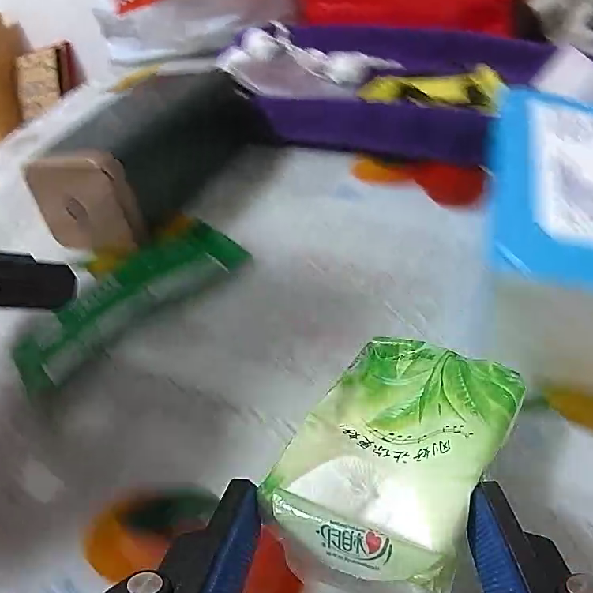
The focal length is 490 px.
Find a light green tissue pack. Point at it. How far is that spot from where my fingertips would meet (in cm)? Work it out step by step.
Where the fingertips would meet: at (368, 500), depth ≈ 12.9 cm
Light green tissue pack: at (395, 455), depth ≈ 11.8 cm
Forward = object depth − fingertip depth = 11.8 − 12.9 = -1.1 cm
Right of the fingertips ≈ 0.6 cm
Down from the fingertips ≈ -1.5 cm
Distance = √(forward² + right² + down²) = √((-1.1)² + 0.6² + (-1.5)²) = 2.0 cm
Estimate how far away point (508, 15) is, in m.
0.372
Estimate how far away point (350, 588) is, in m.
0.119
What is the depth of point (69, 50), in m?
0.644
